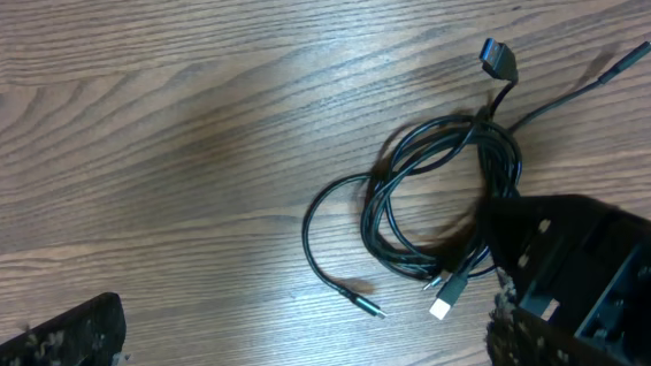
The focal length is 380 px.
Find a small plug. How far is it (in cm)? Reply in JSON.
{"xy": [454, 286], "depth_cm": 31.4}
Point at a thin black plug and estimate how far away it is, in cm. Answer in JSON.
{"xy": [641, 51], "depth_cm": 29.0}
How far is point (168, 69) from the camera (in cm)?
27.4
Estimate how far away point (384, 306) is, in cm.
33.2
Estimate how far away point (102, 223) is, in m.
0.298
